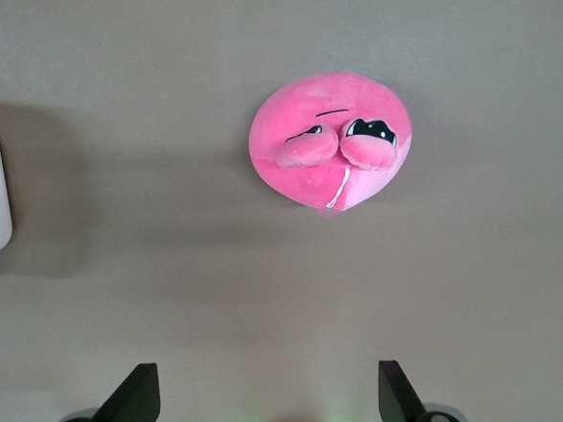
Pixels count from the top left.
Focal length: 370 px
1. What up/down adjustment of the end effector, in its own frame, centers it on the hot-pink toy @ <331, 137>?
Go 12.5 cm up.
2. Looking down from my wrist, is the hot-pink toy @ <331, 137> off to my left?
No.
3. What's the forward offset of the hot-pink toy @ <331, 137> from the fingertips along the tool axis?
Around 18.8 cm to go.
